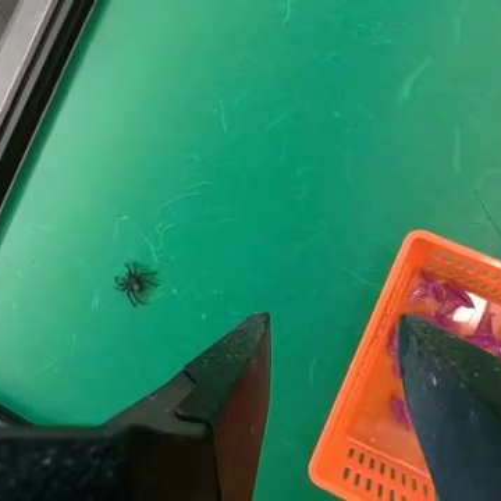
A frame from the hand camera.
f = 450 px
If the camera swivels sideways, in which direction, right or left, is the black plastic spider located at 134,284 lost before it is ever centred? right
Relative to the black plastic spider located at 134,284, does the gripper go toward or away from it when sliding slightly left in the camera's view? toward
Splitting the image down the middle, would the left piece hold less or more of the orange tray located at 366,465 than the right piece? less
